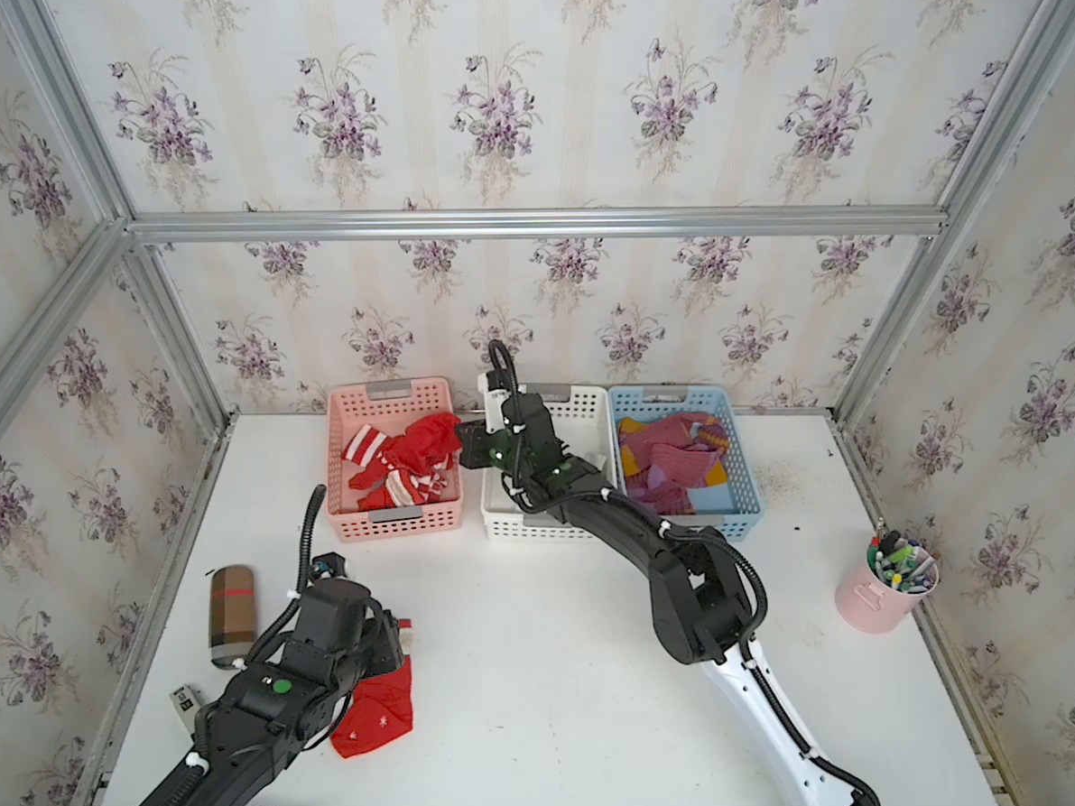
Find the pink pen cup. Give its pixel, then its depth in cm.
(876, 593), 88.0 cm
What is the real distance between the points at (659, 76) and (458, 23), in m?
0.263
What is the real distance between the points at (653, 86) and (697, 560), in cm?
62.3
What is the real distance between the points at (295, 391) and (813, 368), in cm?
94.3
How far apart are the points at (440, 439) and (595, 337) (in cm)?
33.5
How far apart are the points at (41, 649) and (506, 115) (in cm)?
90.1
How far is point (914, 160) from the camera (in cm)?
93.1
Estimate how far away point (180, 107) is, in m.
0.853
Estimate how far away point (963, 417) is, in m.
0.978
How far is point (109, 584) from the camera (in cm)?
94.8
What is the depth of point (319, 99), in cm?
85.7
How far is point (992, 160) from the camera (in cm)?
87.5
